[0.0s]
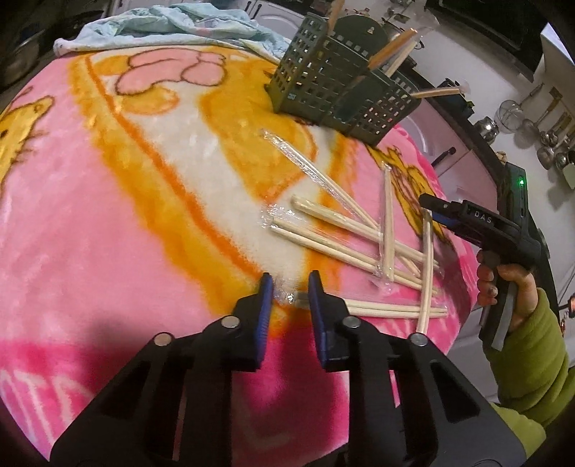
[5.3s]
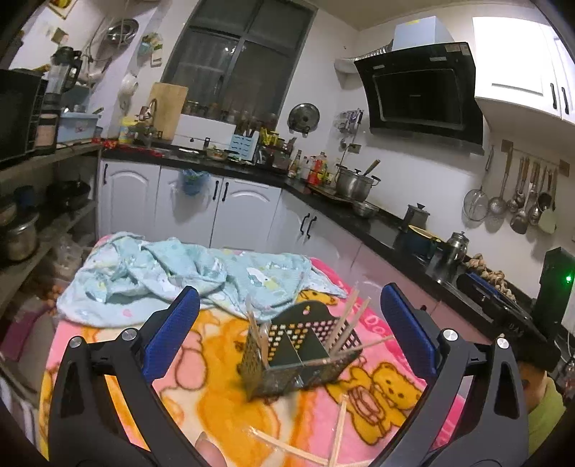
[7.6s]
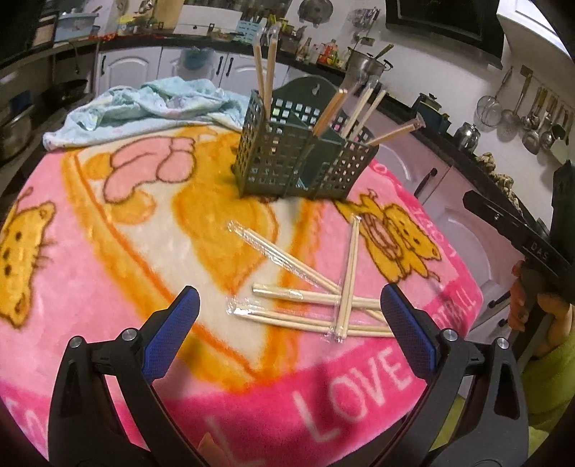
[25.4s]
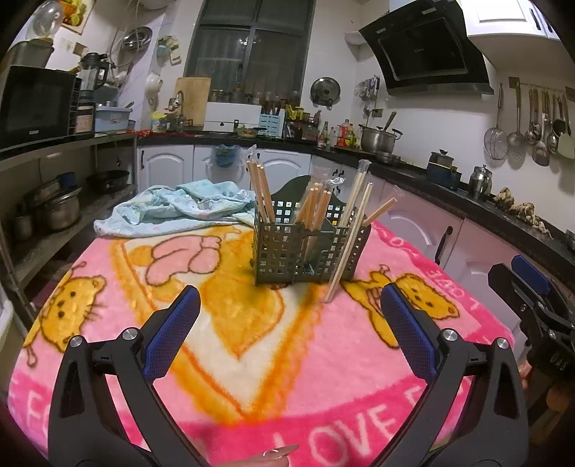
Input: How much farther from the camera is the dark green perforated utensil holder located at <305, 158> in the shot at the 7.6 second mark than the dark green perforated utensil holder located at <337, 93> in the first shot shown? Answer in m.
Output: 0.052 m
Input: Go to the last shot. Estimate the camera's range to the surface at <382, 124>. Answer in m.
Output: 1.553 m
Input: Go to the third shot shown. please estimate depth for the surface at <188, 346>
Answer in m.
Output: 0.138 m
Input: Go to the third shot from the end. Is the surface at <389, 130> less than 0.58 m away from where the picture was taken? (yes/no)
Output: No
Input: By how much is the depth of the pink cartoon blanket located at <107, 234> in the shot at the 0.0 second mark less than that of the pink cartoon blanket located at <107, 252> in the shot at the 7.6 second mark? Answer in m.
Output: 0.070 m
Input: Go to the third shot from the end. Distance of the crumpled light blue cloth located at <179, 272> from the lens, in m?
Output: 0.454 m
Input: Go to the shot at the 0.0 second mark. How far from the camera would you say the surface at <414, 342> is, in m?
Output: 0.061 m
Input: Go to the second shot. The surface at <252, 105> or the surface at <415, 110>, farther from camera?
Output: The surface at <252, 105>
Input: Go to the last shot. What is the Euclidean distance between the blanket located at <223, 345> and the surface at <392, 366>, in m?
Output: 0.206 m
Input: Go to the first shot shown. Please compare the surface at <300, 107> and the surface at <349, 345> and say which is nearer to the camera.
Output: The surface at <349, 345>
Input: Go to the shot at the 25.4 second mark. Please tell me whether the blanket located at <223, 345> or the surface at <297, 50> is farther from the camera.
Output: The surface at <297, 50>
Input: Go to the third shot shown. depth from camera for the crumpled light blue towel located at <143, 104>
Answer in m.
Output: 0.317 m
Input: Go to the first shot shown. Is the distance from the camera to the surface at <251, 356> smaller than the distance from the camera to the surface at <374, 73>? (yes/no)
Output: Yes
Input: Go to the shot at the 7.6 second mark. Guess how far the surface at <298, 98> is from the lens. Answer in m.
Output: 0.268 m
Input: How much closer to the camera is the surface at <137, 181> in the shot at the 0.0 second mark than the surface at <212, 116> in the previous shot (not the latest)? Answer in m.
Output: 0.284 m
